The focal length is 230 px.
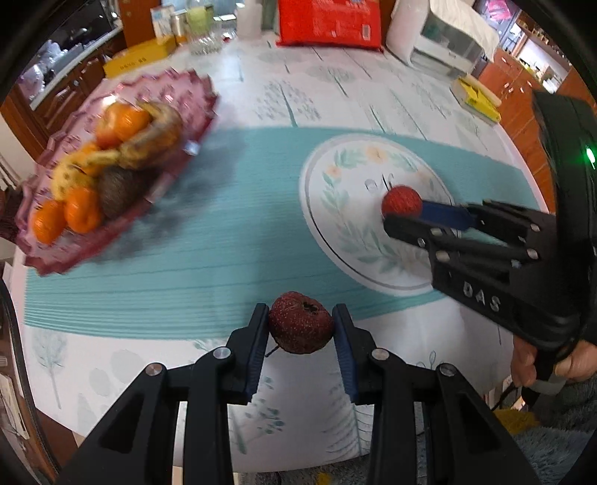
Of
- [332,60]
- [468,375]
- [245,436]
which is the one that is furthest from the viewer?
[332,60]

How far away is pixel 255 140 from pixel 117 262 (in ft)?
0.651

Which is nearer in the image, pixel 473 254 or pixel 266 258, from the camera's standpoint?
pixel 473 254

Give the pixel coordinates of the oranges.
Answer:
(80,208)

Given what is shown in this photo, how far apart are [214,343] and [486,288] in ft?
0.593

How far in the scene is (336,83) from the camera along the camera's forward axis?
0.308m

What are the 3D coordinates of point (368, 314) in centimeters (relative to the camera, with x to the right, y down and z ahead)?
(6.1, 5.3, 18.6)

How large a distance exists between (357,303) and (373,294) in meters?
0.018

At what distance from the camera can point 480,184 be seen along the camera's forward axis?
0.273 metres

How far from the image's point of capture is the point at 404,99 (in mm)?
324

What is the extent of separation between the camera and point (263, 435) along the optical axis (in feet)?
0.464

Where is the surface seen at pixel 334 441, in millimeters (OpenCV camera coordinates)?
(32, 160, 144)

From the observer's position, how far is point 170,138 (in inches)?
6.17

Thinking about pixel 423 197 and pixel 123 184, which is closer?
pixel 123 184

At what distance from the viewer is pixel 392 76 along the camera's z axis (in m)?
0.360

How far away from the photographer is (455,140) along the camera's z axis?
304 mm

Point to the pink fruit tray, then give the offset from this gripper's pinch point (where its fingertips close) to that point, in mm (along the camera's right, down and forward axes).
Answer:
[179, 123], offset (-111, -157, 40)

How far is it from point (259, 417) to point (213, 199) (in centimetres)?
19.8

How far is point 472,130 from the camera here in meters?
0.337
